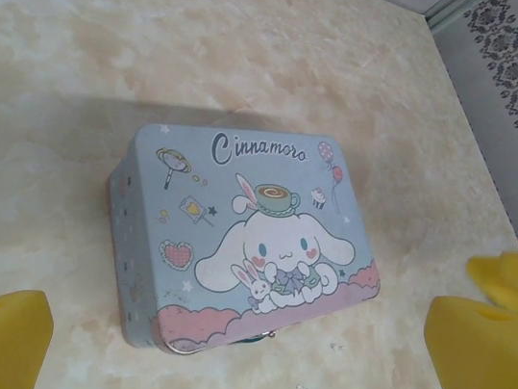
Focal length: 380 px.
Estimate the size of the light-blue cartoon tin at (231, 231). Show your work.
Physical span ≈ 18.1 cm
Opposite edges: (114, 244), (360, 217)
Span in the image = √((360 - 114)² + (244 - 217)²) = 247 px
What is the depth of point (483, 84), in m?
0.701
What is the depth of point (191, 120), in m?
0.336
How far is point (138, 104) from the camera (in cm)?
31.3
